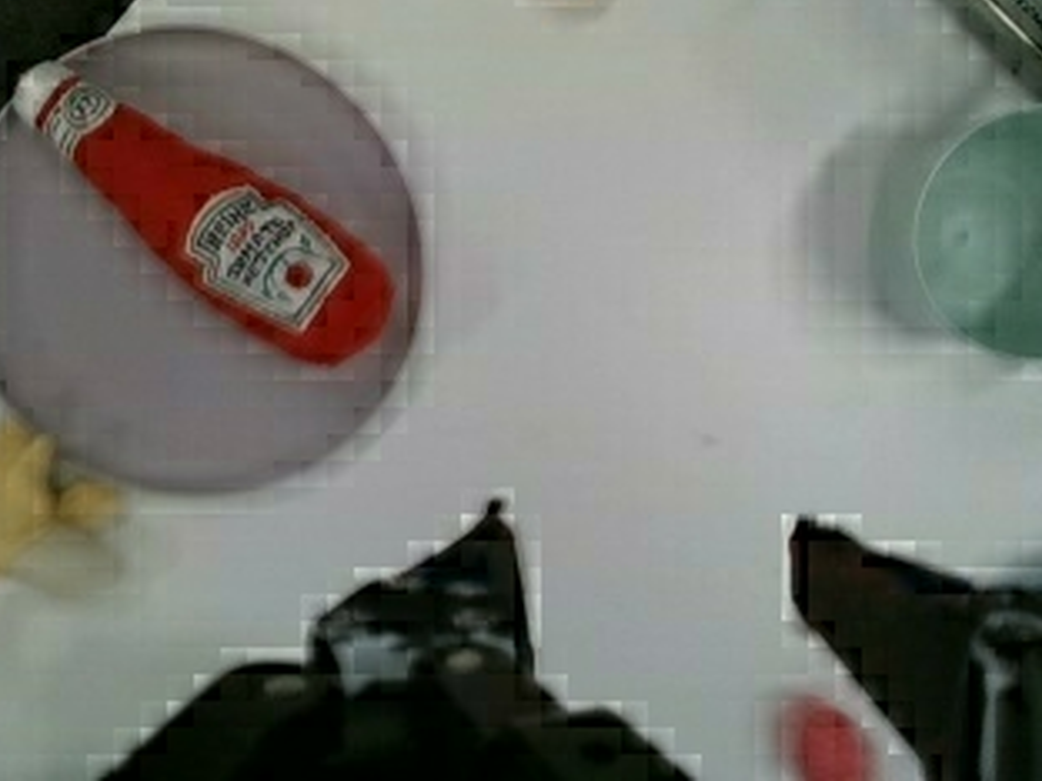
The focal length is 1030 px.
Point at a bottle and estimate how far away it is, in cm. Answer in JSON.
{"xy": [215, 245], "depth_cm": 48.2}
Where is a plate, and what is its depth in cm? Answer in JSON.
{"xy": [125, 395], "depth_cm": 52.9}
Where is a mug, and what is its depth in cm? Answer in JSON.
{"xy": [1036, 231], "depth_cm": 52.5}
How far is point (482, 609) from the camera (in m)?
0.125
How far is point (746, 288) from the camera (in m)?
0.552
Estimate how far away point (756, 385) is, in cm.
55.3
